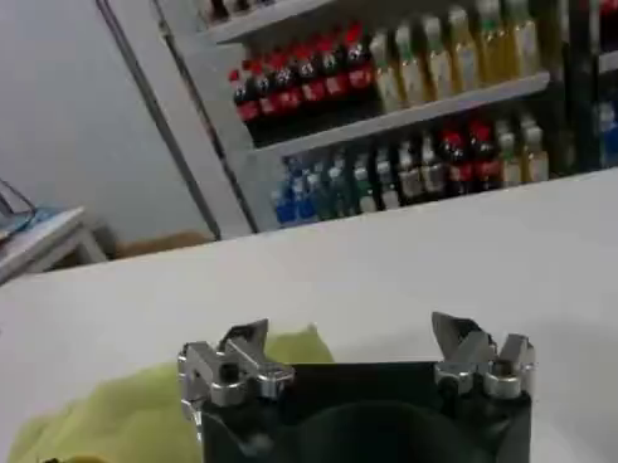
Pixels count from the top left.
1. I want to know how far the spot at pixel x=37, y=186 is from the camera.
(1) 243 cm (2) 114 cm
1
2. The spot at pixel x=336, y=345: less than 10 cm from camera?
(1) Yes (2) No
2
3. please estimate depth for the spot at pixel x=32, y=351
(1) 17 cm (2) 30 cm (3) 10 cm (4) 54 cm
4
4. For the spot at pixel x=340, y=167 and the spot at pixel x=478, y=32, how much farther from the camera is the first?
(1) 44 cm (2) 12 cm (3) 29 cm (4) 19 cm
3
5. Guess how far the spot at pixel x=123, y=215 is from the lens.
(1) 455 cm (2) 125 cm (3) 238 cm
3
